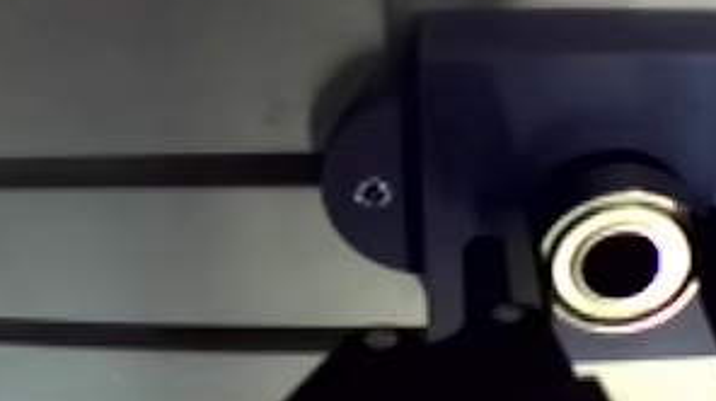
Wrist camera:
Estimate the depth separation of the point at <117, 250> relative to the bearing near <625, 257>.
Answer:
Roughly 4.9 cm.
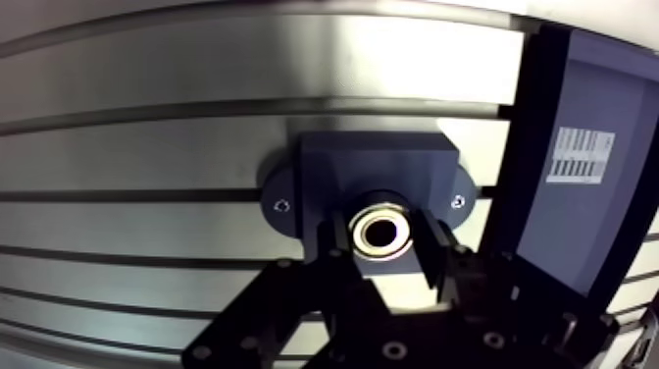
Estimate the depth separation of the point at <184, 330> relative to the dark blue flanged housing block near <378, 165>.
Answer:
Roughly 9.2 cm.
